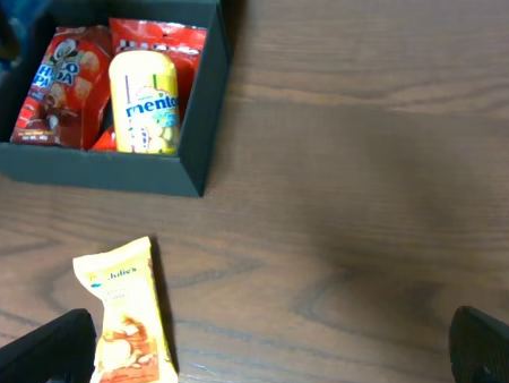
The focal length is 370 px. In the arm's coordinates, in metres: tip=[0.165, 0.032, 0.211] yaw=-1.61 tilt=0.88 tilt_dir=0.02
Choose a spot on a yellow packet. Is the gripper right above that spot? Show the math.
Yellow packet: pixel (136, 374)
Going straight down, the gripper lands at: (286, 365)
Error right in the picture ≈ -0.115 m
Error up in the picture ≈ -0.008 m
Picture right, in the arm's axes = (cos(yaw), sin(yaw)) = (cos(-1.61), sin(-1.61)) = (-0.039, -0.999)
Picture up, in the arm's axes = (-sin(yaw), cos(yaw)) = (0.999, -0.039)
Move = error right × picture right + error up × picture up = -0.115 × (-0.039, -0.999) + (-0.008) × (0.999, -0.039) = (-0.004, 0.115) m
Goal = tip + move = (0.165, 0.032) + (-0.004, 0.115) = (0.161, 0.147) m
Distance to move = √((-0.004)² + 0.115²) = 0.115 m
Lined up (within 0.02 m)? 0.115 ≥ 0.02, so no
